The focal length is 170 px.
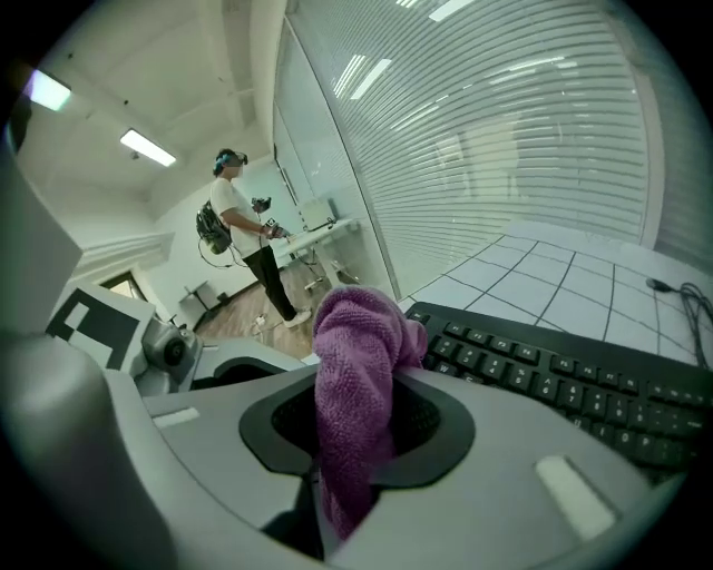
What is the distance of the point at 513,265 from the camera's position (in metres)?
0.192

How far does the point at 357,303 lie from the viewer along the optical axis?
8.4cm

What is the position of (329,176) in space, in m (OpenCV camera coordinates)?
(-0.227, -0.844, 1.213)

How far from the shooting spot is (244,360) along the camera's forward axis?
110 mm

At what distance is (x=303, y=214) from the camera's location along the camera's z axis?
4.638 ft

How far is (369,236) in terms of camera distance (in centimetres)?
114.7

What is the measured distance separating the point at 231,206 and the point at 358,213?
3.145 feet

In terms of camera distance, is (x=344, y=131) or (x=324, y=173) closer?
(x=344, y=131)

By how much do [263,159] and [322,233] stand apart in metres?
3.477

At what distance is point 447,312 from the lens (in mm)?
148

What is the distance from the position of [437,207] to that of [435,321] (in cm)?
56.0

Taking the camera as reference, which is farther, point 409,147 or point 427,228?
point 427,228

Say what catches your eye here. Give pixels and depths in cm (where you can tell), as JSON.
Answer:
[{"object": "person", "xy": [244, 239], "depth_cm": 118.2}, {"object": "cloth", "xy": [358, 355]}, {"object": "keyboard", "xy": [556, 379]}]

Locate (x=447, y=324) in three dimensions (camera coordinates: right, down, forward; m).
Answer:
(0.080, 0.038, 0.137)

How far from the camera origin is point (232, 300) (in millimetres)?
3666

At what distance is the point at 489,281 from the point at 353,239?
1334 millimetres

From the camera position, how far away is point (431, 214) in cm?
59.7

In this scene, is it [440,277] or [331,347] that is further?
[440,277]
